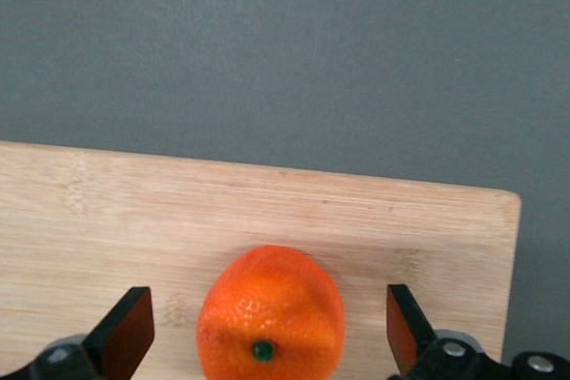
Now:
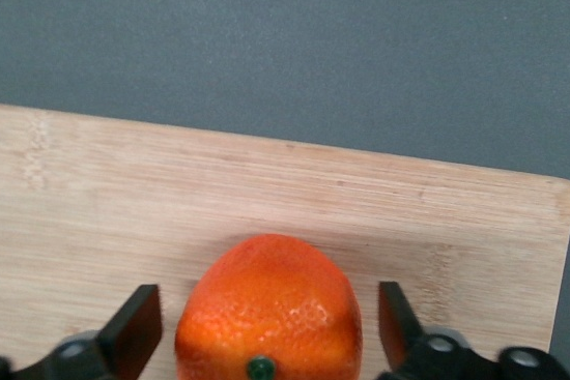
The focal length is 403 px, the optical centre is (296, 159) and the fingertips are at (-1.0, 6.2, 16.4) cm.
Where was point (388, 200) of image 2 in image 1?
[364, 214]
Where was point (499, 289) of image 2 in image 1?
[459, 285]
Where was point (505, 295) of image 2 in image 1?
[464, 290]
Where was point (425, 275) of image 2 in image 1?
[398, 275]
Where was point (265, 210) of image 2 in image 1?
[265, 226]
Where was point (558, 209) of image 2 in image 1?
[504, 217]
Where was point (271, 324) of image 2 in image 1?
[270, 315]
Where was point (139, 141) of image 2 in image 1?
[160, 172]
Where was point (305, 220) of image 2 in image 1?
[297, 232]
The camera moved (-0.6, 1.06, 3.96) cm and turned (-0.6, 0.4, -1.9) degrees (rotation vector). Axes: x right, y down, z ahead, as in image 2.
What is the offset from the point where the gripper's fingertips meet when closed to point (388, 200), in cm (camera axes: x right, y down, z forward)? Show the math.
Same point in image 1: (364, 214)
Lens distortion: small
With the camera's turn undone = (364, 214) rotated by (0.6, -0.4, 1.9) degrees = (359, 212)
Parallax in x = 359 - 388 = -29 px
Pixels from centre = 359 - 296 = 63 px
Depth = (focal length * move right - pixels from centre * move ahead) / parallax = (403 * (-0.6) - 63 * 3.96) / (-29) = (-241.8 - 249.48) / (-29) = -491.28 / (-29) = 16.9 cm
Right of the camera = (x - centre x) * depth / focal length = (388 - 296) * 16.9 / 403 = 3.9 cm
Down from the camera = (y - centre y) * depth / focal length = (200 - 159) * 16.9 / 403 = 1.7 cm
Offset = (right, down, depth) - fingertips = (3.9, 1.7, 16.9) - (-1.0, 6.2, 16.4) = (4.9, -4.5, 0.5) cm
Would closing now pinch that exact spot? no
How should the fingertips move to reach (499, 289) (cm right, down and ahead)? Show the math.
Same point in image 1: (459, 285)
Lens distortion: small
With the camera's turn undone = (459, 285) rotated by (0.6, -0.4, 1.9) degrees = (451, 285)
Parallax in x = 451 - 499 = -48 px
Pixels from centre = 451 - 296 = 155 px
Depth = (focal length * move right - pixels from centre * move ahead) / parallax = (403 * (-0.6) - 155 * 3.96) / (-48) = (-241.8 - 613.8) / (-48) = -855.6 / (-48) = 17.8 cm
Right of the camera = (x - centre x) * depth / focal length = (499 - 296) * 17.8 / 403 = 9.0 cm
Down from the camera = (y - centre y) * depth / focal length = (289 - 159) * 17.8 / 403 = 5.7 cm
Offset = (right, down, depth) - fingertips = (9.0, 5.7, 17.8) - (-1.0, 6.2, 16.4) = (10.0, -0.5, 1.4) cm
Would closing now pinch that exact spot? no
